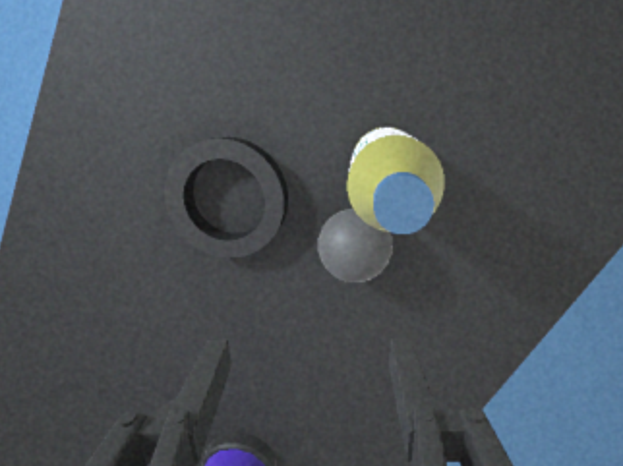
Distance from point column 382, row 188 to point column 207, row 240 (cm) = 23.4 cm
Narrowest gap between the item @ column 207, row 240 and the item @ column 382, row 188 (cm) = 6.5 cm
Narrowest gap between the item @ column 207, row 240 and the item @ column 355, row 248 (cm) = 3.8 cm
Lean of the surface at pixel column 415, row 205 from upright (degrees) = 90 degrees
